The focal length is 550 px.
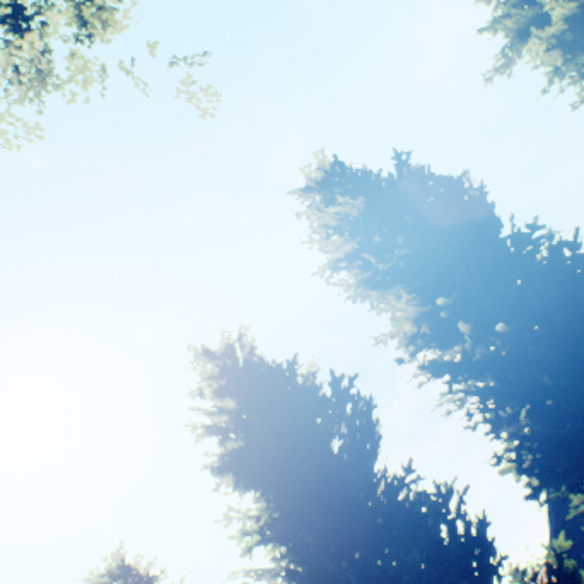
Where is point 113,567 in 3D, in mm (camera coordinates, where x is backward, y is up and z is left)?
(-13305, -5876, 3736)

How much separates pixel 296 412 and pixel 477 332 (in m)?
5.18

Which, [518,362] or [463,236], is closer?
[518,362]

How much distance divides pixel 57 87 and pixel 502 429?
10021mm

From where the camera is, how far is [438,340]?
31.4 ft

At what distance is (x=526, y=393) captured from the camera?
316 inches

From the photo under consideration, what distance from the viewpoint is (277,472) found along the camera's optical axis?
10150 millimetres

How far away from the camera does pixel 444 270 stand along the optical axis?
897 cm

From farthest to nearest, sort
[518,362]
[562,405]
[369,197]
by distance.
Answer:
[369,197], [518,362], [562,405]

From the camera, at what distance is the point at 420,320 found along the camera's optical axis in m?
9.23

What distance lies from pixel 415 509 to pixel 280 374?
377 cm

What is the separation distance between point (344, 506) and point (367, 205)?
554 centimetres

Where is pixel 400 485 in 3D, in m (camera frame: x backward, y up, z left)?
(-10.62, -3.59, -2.12)

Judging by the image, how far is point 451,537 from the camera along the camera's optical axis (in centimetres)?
926

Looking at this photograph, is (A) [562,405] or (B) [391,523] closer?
(A) [562,405]

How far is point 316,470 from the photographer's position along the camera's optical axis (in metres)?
10.3

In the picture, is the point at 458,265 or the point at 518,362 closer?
the point at 518,362

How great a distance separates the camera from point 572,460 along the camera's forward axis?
23.6ft

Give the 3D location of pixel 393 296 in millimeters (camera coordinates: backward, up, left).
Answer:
(-9967, -39, -1918)

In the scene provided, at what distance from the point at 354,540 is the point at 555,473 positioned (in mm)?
4047

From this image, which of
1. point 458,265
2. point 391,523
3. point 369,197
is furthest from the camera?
point 369,197

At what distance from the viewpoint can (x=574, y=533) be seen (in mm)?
31786

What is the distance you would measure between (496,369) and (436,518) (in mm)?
3309
